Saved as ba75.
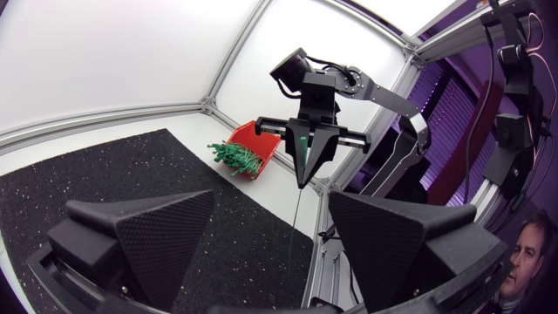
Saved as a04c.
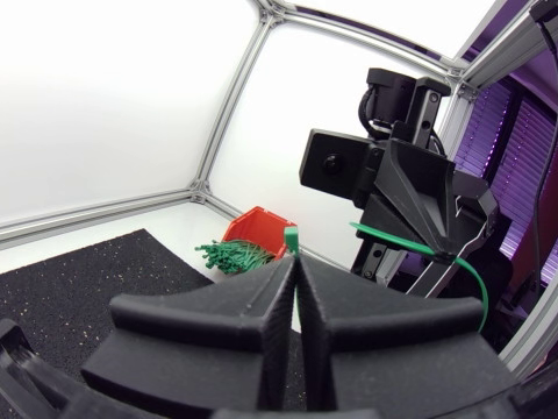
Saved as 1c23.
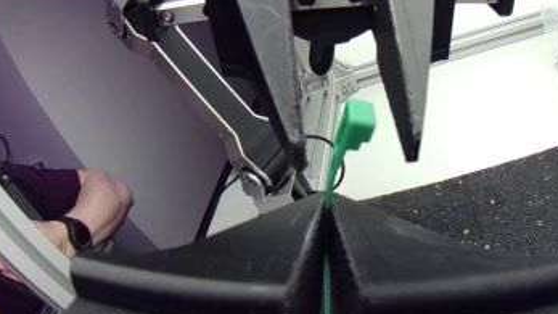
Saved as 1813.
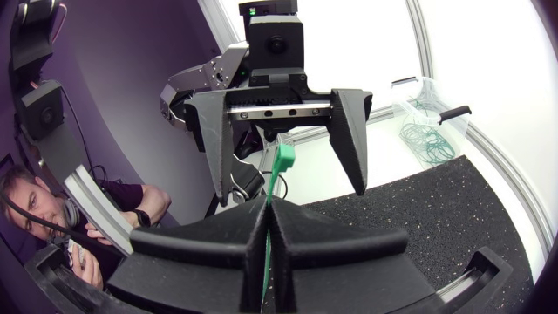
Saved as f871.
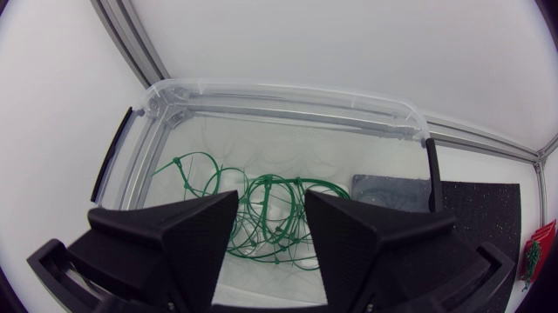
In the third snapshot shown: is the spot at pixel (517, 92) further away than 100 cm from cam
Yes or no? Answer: No
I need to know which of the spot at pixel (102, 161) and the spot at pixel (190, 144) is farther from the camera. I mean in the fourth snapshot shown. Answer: The spot at pixel (190, 144)
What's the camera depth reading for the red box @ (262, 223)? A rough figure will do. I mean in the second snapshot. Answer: 80 cm
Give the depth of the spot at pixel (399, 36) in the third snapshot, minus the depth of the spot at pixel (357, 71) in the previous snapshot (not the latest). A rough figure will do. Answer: -58 cm
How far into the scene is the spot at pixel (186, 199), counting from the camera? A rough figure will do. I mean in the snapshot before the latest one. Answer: 154 cm
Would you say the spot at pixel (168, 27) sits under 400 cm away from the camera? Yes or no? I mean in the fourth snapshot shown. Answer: Yes
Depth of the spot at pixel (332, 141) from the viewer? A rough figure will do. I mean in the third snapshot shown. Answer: 66 cm
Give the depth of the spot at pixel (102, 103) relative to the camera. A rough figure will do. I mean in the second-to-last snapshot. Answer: 96 cm
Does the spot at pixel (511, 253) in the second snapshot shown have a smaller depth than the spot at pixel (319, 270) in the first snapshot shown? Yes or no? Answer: No
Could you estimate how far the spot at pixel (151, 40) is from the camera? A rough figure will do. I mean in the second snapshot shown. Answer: 49 cm
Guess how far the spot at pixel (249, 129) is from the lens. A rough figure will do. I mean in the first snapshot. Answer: 78 cm
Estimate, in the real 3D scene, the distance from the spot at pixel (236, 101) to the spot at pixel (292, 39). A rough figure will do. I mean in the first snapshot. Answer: 40 cm
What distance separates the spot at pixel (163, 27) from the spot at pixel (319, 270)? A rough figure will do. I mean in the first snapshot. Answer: 80 cm
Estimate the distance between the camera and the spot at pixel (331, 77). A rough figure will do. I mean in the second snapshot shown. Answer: 78 cm
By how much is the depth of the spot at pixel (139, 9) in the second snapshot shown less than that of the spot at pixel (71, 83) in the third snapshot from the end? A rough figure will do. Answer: 91 cm
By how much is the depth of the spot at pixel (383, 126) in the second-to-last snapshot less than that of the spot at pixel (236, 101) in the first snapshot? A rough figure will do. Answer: 25 cm
